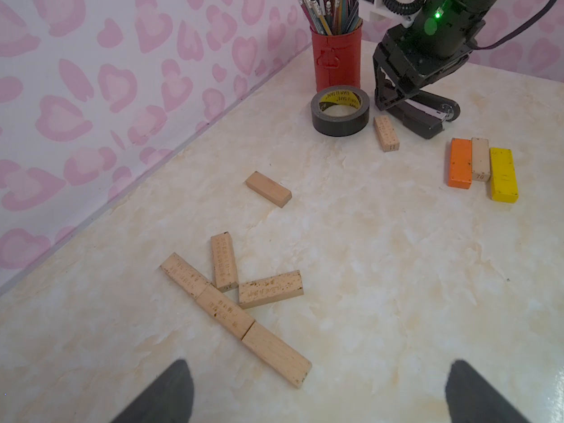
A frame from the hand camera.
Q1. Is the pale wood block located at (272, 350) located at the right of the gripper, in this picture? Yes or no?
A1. No

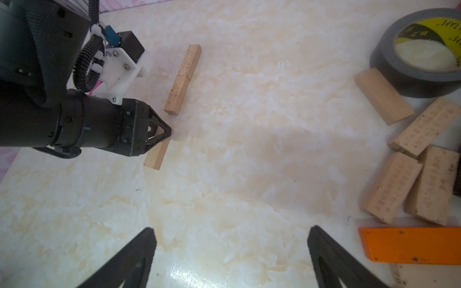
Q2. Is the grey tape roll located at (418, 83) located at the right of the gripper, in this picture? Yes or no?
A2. Yes

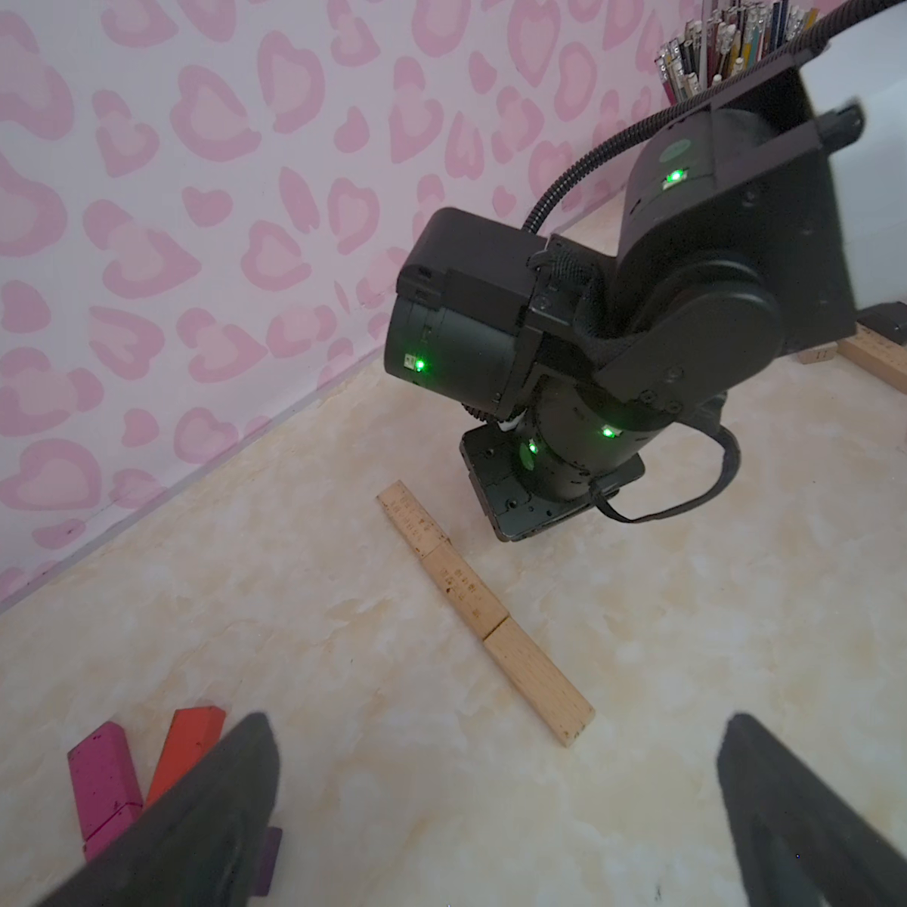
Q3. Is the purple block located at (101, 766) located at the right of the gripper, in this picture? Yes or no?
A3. No

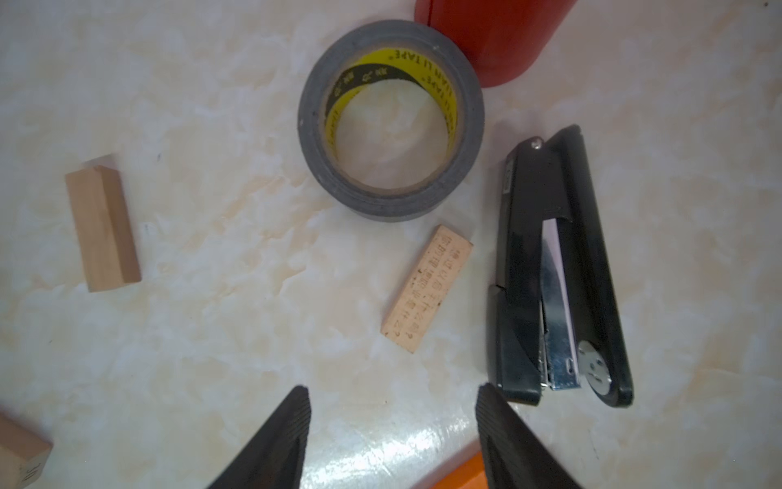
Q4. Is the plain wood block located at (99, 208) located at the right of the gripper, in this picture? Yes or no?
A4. No

